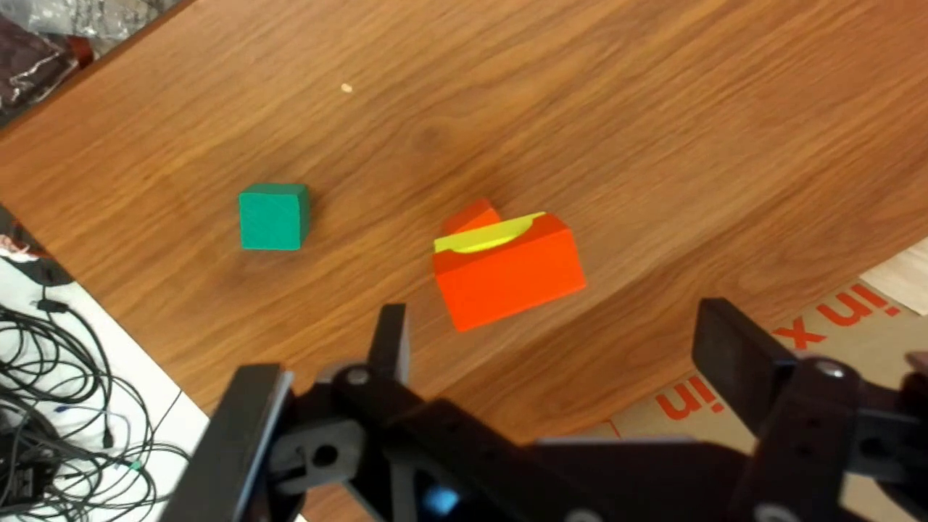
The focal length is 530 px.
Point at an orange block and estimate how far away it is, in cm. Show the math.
Position in the image: (501, 280)
Edges: (443, 295), (576, 247)
Apparent size = √((576 − 443)² + (295 − 247)²) = 141 px
Physical size ≈ 5.9 cm
Depth = focal length × physical size / apparent size = 530 × 5.9 / 141 = 22.2 cm
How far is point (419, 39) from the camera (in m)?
0.272
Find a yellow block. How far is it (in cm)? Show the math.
Position in the image: (501, 230)
Edges: (435, 250), (531, 225)
Apparent size = √((531 − 435)² + (250 − 225)²) = 99 px
Physical size ≈ 5.1 cm
Depth = focal length × physical size / apparent size = 530 × 5.1 / 99 = 27.3 cm
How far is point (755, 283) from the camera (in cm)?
33.4
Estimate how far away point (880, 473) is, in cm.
11.5
